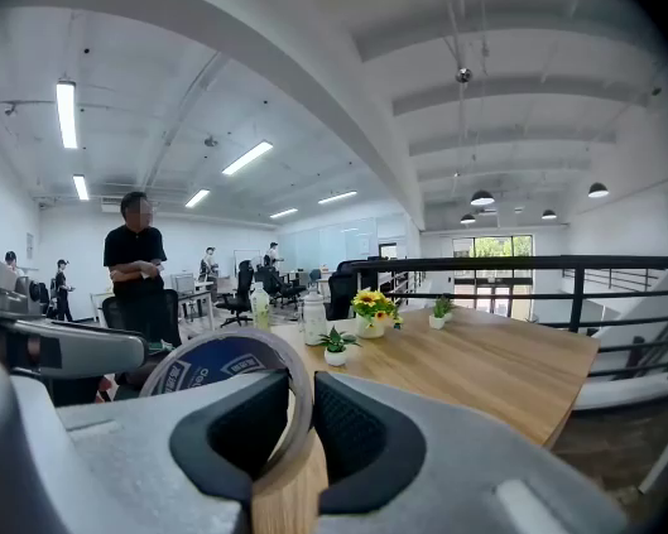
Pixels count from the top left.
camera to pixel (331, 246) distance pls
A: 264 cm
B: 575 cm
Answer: B: 575 cm
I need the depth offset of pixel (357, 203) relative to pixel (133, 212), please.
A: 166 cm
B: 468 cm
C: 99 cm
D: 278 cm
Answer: B: 468 cm
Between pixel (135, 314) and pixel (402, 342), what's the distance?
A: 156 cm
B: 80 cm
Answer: A: 156 cm
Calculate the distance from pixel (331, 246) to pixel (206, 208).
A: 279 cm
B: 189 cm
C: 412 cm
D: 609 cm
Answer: C: 412 cm
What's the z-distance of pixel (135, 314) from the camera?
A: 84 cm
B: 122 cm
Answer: A: 84 cm
